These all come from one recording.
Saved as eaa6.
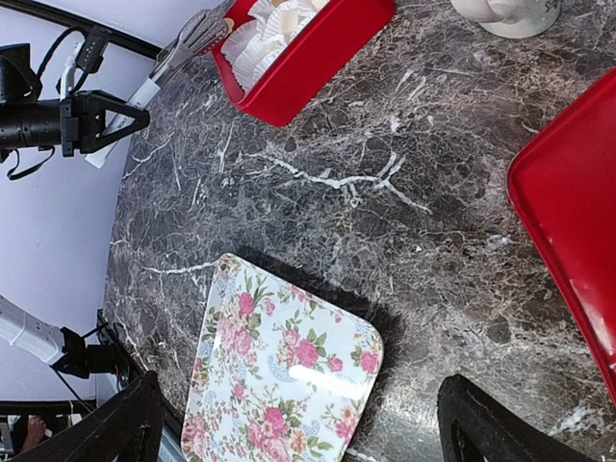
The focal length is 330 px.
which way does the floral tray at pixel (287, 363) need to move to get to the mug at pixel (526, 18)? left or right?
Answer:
Right
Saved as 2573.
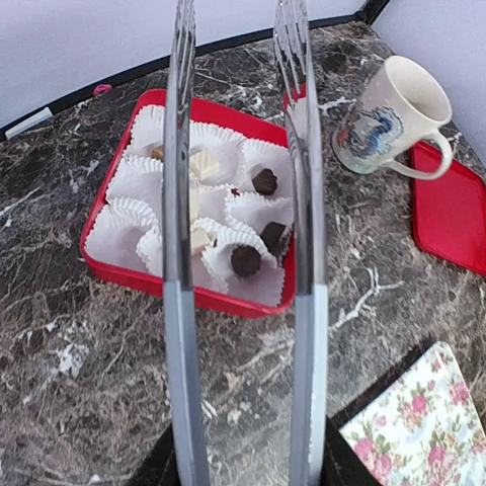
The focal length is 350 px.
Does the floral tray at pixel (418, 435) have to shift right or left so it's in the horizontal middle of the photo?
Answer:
Left
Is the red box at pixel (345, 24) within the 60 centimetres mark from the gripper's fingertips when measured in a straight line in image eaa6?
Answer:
Yes
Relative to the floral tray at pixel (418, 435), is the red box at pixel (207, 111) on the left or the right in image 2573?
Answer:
Left
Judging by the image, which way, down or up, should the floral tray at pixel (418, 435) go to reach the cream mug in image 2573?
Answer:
Up
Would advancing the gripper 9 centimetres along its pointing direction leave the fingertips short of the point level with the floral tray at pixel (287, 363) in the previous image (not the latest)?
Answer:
Yes
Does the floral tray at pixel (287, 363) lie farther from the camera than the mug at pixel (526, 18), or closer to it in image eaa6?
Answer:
Farther
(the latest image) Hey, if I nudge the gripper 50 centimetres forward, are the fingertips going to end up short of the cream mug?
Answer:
No
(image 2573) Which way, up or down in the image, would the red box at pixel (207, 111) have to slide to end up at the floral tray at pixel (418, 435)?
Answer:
Down
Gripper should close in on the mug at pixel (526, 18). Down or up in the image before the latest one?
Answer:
Up
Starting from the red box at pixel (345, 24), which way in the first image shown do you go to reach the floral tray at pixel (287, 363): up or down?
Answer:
Down
